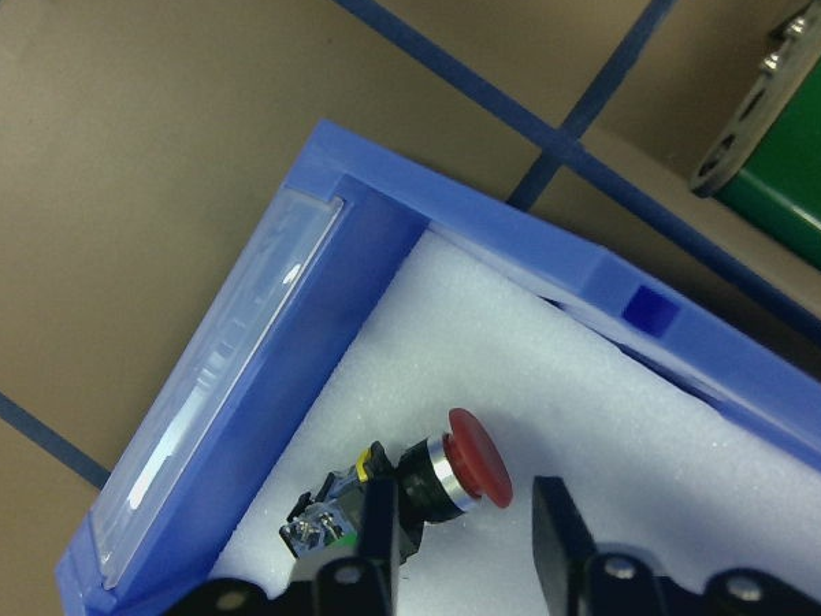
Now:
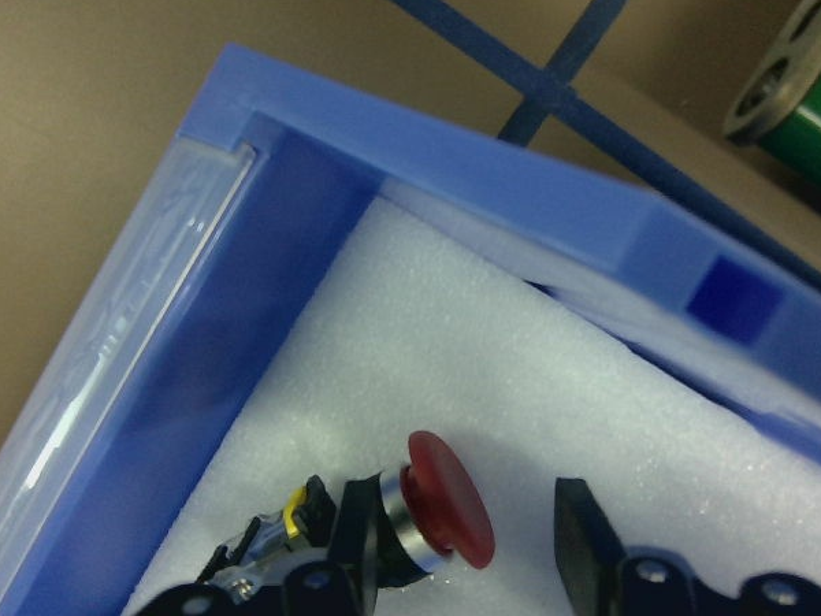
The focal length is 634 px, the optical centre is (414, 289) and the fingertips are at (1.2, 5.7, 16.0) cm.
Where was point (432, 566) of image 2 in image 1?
[467, 506]
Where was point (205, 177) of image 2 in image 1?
[306, 219]
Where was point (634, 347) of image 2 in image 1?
[624, 348]
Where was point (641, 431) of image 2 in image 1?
[629, 414]
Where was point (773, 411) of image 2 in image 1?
[728, 400]
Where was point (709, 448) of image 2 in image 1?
[683, 429]
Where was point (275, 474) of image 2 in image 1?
[346, 440]
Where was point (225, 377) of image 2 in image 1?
[309, 369]
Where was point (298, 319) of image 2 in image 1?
[366, 322]
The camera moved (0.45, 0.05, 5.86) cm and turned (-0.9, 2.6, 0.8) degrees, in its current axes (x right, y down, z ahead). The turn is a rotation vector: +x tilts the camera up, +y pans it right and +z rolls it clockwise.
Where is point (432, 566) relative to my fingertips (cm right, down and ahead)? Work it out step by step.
Same point in image 1: (467, 506)
Lens distortion: small
Without the rotation = (467, 506) rotated by (0.9, -2.6, -0.8) degrees = (441, 494)
Parallax in y = 494 - 566 = -72 px
Pixels from centre = 494 - 289 = 205 px
Depth = (focal length × move down - pixels from centre × move ahead) / parallax = (634 × 0.05 - 205 × 5.86) / (-72) = (31.7 - 1201.3) / (-72) = -1169.6 / (-72) = 16.2 cm
Right of the camera = (x - centre x) × depth / focal length = (432 - 414) × 16.2 / 634 = 0.5 cm
Down from the camera = (y - centre y) × depth / focal length = (566 - 289) × 16.2 / 634 = 7.1 cm
Offset = (right, down, depth) - fingertips = (0.5, 7.1, 16.2) - (1.2, 5.7, 16.0) = (-0.7, 1.4, 0.2) cm
Between the fingers? maybe
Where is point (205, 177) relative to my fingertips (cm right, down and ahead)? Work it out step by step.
Same point in image 1: (306, 219)
Lens distortion: small
Without the rotation = (306, 219) rotated by (0.9, -2.6, -0.8) degrees = (275, 210)
Parallax in x = 275 - 205 = 70 px
Pixels from centre = 275 - 414 = -139 px
Depth = (focal length × move right - pixels from centre × move ahead) / parallax = (634 × 0.45 - (-139) × 5.86) / 70 = (285.3 - (-814.54)) / 70 = 1099.84 / 70 = 15.7 cm
Right of the camera = (x - centre x) × depth / focal length = (205 - 414) × 15.7 / 634 = -5.2 cm
Down from the camera = (y - centre y) × depth / focal length = (177 - 289) × 15.7 / 634 = -2.8 cm
Offset = (right, down, depth) - fingertips = (-5.2, -2.8, 15.7) - (1.2, 5.7, 16.0) = (-6.4, -8.5, -0.3) cm
Between the fingers? no
